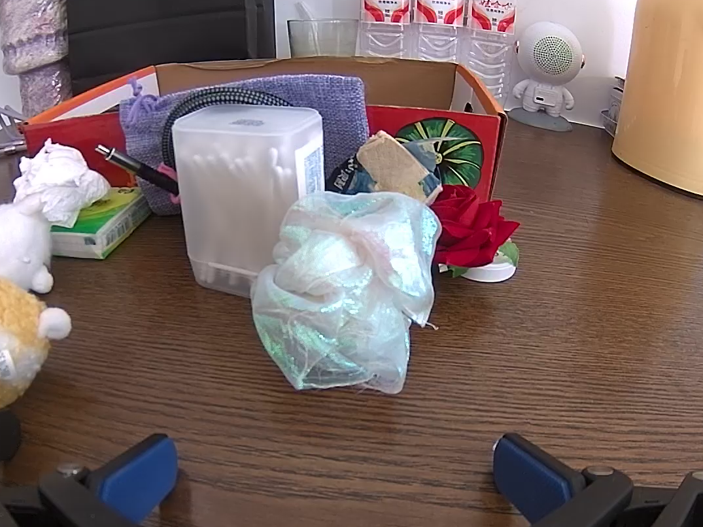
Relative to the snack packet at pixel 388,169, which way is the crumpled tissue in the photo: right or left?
left
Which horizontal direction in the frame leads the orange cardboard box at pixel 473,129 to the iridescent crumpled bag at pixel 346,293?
left
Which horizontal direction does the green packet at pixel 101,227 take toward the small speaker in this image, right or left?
right
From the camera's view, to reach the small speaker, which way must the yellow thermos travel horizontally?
left
